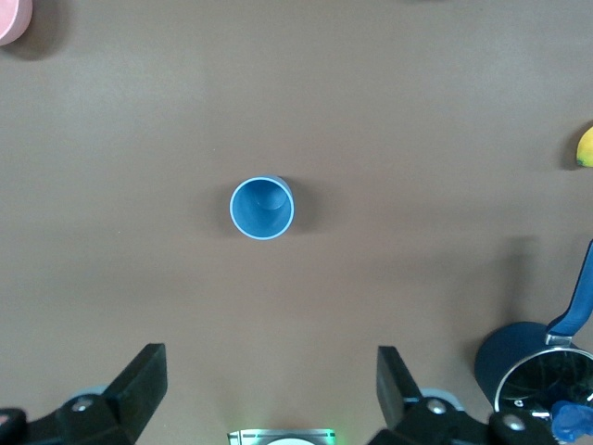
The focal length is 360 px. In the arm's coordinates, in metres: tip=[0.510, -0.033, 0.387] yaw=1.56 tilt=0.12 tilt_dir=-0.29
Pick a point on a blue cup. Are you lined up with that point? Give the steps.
Blue cup: pixel (262, 203)
Spot straight below the gripper: (297, 204)
Offset right in the picture ≈ -0.053 m
Offset up in the picture ≈ 0.001 m
Picture right, in the arm's axes = (cos(yaw), sin(yaw)) = (cos(1.56), sin(1.56)) = (0.011, 1.000)
Picture up, in the arm's axes = (-sin(yaw), cos(yaw)) = (-1.000, 0.011)
Move = offset right · picture right + offset up · picture up = -0.053 · (0.011, 1.000) + 0.001 · (-1.000, 0.011) = (-0.002, -0.053) m
New position = tip + move = (0.510, -0.033) + (-0.002, -0.053) = (0.508, -0.086) m
Length of the move = √((-0.002)² + (-0.053)²) = 0.053 m
Lined up (within 0.02 m)? 0.053 ≥ 0.02, so no
